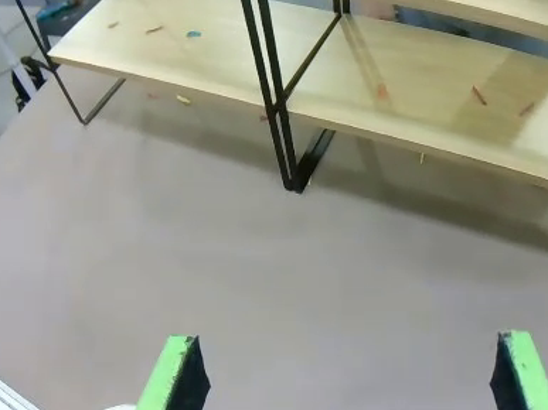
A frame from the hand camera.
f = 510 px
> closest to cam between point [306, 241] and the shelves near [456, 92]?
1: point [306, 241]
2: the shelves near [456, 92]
2
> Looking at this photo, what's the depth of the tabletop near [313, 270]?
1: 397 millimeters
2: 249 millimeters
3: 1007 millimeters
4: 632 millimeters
4
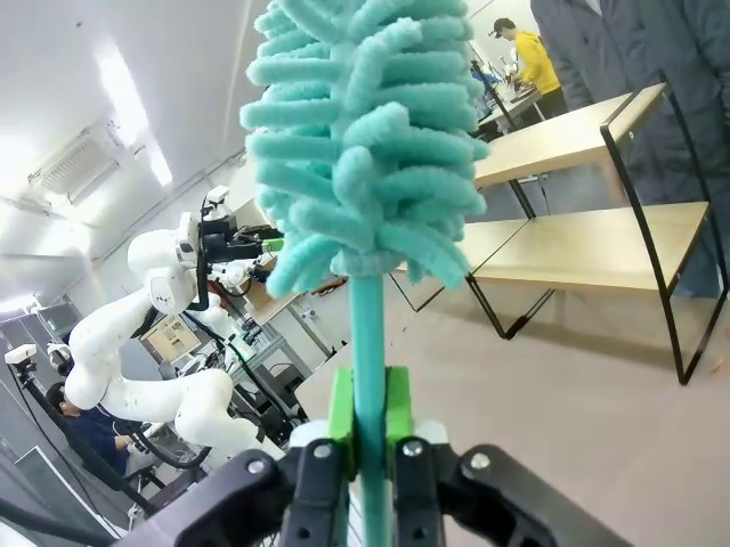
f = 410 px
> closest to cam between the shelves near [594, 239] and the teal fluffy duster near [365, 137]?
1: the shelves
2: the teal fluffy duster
2
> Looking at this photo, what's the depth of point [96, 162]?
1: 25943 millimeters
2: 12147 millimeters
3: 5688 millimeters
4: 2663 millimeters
4
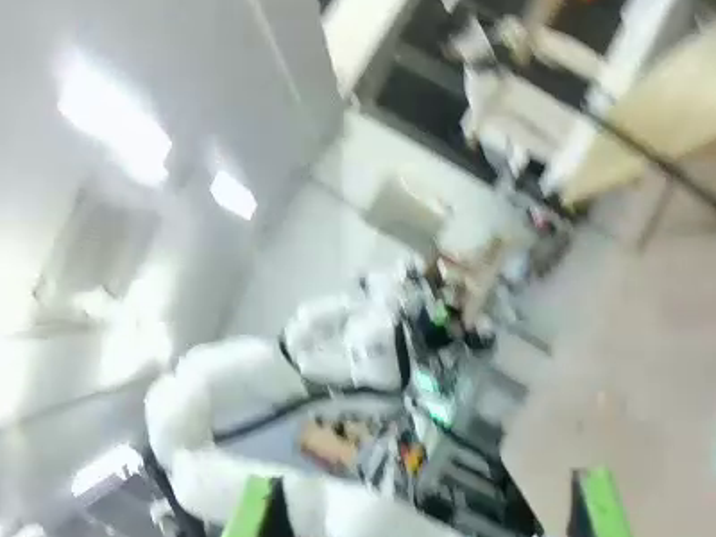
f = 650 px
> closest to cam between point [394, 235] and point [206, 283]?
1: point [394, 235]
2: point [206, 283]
2
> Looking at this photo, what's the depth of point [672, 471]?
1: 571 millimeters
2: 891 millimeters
1
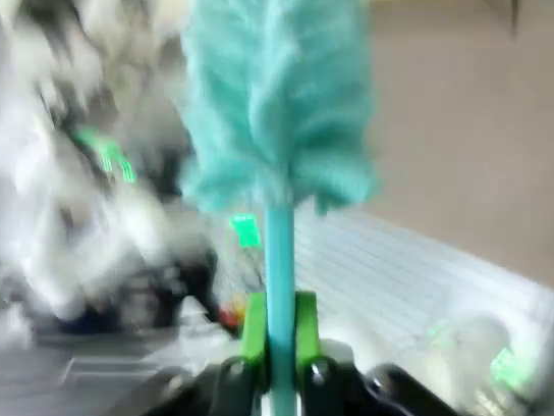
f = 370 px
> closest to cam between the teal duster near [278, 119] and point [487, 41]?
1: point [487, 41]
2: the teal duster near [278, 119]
2
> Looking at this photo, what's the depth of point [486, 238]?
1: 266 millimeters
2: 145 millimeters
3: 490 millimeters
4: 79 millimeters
3
